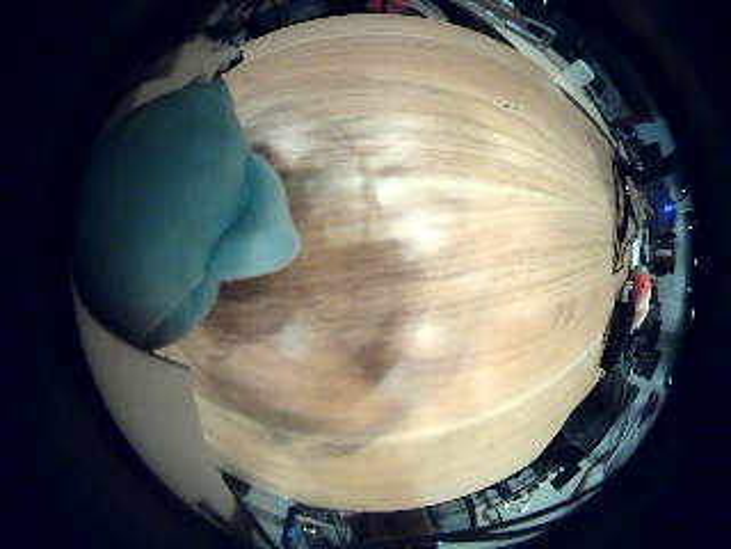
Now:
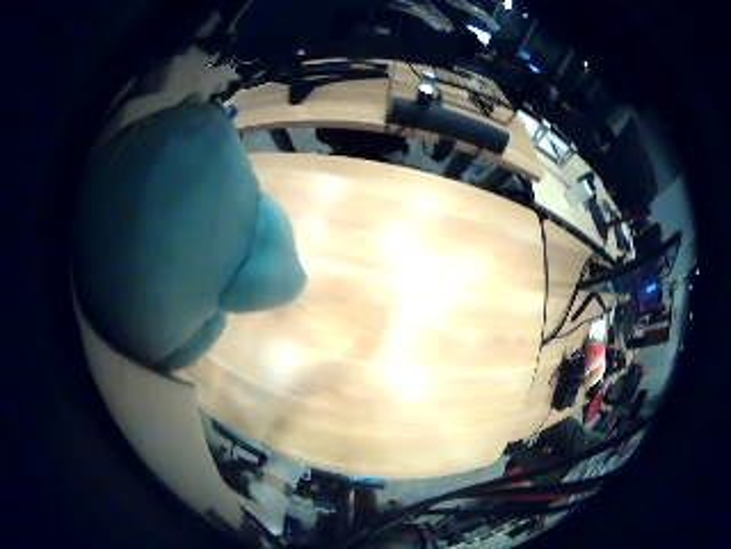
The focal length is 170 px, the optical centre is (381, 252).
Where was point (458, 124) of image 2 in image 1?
out of view
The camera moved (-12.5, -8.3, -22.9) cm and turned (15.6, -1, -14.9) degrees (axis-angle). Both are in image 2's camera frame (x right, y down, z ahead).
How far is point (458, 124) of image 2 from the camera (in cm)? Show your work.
Same point in image 1: out of view, so can't triangulate
Depth by eye ≈ 30.4 cm
